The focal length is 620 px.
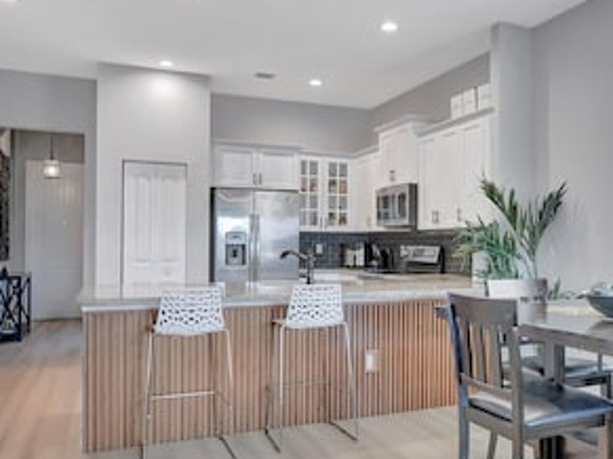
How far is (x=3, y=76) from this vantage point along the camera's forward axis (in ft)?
21.9

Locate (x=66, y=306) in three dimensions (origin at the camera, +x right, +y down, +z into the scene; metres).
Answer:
(-3.36, 1.11, 9.57)

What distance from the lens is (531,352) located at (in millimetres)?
3482

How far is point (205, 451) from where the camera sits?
372 cm

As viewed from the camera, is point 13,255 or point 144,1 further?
point 13,255

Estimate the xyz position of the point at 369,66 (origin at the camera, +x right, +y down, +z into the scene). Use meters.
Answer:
(0.65, -1.58, 5.98)

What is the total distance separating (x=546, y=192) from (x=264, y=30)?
102 inches

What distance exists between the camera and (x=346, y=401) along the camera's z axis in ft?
14.0

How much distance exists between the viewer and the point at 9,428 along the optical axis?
429 cm

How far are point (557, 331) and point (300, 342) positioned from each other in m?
2.27

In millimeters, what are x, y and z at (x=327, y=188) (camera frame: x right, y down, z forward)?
(306, -497, 7566)

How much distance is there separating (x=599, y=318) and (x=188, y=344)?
247cm

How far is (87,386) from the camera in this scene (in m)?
3.82

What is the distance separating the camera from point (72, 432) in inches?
164

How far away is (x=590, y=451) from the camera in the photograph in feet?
7.80

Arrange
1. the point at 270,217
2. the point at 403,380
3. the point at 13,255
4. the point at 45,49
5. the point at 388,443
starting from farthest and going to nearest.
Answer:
the point at 13,255 → the point at 270,217 → the point at 45,49 → the point at 403,380 → the point at 388,443

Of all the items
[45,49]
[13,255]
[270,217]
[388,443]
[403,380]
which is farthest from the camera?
[13,255]

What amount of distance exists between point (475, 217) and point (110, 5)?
3.24 metres

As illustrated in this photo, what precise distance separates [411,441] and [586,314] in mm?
1561

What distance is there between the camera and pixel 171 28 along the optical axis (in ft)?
16.9

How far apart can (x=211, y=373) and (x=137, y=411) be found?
0.46 meters

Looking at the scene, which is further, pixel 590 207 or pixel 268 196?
pixel 268 196

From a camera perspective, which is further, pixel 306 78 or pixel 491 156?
pixel 306 78
